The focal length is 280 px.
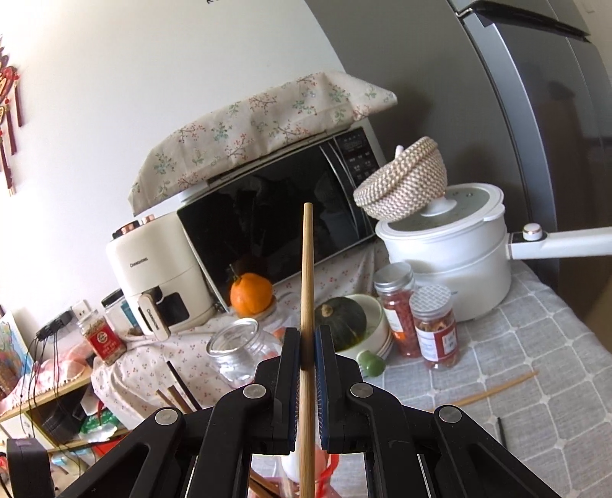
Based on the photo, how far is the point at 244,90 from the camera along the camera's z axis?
793 mm

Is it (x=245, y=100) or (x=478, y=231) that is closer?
(x=478, y=231)

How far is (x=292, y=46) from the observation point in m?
0.782

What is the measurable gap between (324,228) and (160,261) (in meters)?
0.395

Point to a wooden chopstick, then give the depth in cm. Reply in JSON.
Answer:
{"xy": [493, 390], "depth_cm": 28.5}

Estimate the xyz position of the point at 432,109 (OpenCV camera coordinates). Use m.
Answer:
(0.298, -0.358, 0.573)

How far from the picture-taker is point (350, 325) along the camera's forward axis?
1.397ft

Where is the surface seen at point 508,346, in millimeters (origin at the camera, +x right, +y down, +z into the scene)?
(294, 129, 331)

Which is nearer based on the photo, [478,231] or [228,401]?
[228,401]

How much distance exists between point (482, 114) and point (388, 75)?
0.324 metres

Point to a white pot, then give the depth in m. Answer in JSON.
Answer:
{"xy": [451, 249], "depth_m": 0.370}

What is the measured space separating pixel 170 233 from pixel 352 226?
438 mm

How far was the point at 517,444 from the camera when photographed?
200mm

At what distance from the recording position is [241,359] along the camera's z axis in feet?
1.176

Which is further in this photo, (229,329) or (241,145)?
(241,145)

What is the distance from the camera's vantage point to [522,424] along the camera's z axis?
21.7 centimetres

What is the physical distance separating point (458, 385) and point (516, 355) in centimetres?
9.7

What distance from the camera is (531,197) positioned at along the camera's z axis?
42.5 cm

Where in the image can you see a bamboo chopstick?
(308,268)

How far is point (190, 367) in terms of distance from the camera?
61.5 cm
